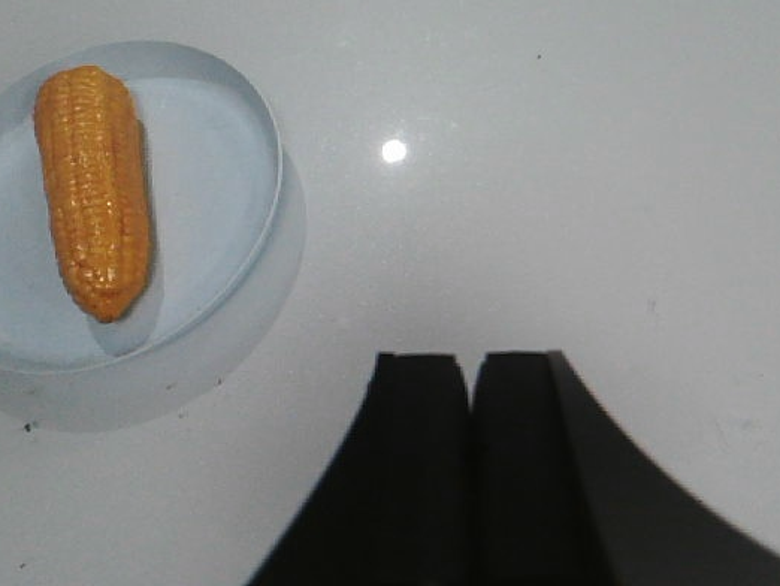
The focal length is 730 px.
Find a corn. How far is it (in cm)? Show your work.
Location: (91, 190)
Endpoints: (80, 66), (117, 320)
Size in pixels = √((117 − 80)² + (320 − 66)²) = 257 px
Real size ≈ 13.1 cm
Depth = focal length × real size ÷ size in pixels = 730 × 13.1 ÷ 257 = 37.2 cm
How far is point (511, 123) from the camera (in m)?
0.387
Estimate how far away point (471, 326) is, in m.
0.340
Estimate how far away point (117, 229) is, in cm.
33.7
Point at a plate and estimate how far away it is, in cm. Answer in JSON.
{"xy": [226, 190], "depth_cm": 38.1}
